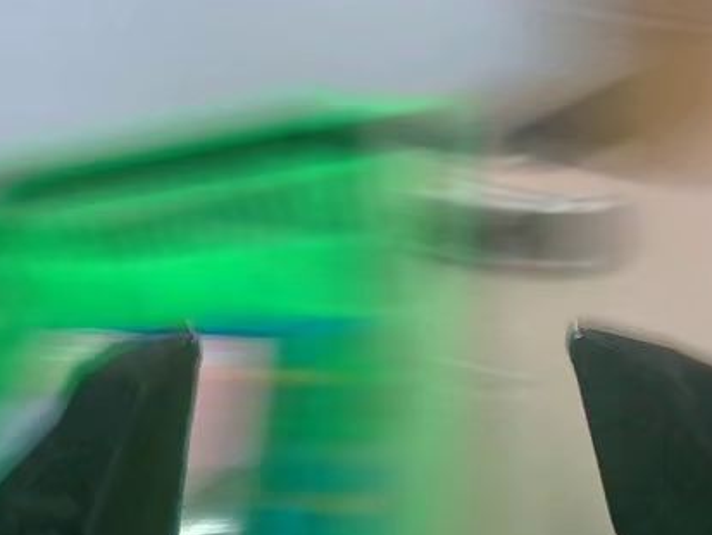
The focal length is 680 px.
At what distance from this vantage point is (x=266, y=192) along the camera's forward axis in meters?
0.31

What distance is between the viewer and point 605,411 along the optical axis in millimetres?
91

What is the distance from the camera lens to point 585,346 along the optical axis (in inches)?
3.88

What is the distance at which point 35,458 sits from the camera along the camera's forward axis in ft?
0.20

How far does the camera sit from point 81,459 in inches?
2.47

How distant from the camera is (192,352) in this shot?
0.305 ft

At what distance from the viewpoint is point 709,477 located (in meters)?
0.07

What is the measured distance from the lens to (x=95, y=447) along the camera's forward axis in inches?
2.52

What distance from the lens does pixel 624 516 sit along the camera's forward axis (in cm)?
8.5
